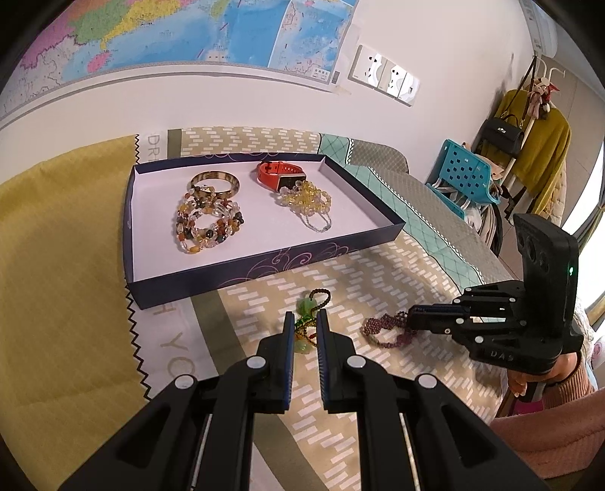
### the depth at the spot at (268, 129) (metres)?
0.362

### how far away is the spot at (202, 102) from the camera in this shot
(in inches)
10.9

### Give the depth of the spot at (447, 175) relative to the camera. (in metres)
0.760

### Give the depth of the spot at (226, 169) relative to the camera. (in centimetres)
28.4

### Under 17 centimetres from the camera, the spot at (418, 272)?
no

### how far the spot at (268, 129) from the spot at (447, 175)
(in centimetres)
76.5

